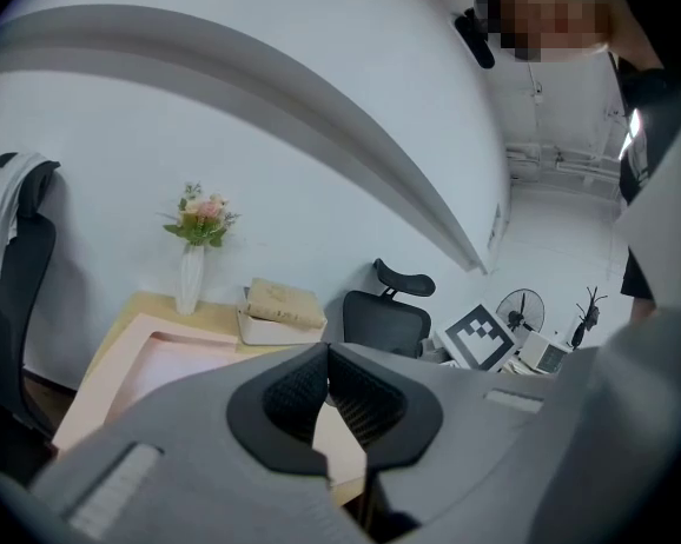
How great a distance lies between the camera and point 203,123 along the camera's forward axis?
324mm

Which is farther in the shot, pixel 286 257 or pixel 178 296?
pixel 286 257

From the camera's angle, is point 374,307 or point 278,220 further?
point 374,307

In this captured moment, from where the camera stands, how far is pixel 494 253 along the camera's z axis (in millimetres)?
2290

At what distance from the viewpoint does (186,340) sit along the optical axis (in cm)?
31.5

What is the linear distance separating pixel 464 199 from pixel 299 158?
3.701ft

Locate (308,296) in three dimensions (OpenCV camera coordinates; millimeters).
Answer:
(-111, 84, 603)

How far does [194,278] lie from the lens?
39.8 cm

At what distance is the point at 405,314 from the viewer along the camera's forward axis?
3.145 feet

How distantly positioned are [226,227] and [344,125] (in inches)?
21.34

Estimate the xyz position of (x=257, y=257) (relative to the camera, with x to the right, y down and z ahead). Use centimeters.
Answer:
(-29.0, -4.9, 58.0)

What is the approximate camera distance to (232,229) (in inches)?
19.66

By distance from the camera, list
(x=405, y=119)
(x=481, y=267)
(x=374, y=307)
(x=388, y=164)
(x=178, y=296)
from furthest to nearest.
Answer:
(x=481, y=267)
(x=374, y=307)
(x=388, y=164)
(x=405, y=119)
(x=178, y=296)

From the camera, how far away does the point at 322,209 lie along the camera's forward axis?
0.655m

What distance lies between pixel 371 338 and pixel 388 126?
35.07 inches

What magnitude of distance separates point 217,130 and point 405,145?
2.152 ft

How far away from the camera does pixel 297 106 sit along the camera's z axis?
1.469ft

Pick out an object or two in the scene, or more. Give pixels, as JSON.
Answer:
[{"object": "folder", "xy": [129, 352]}]
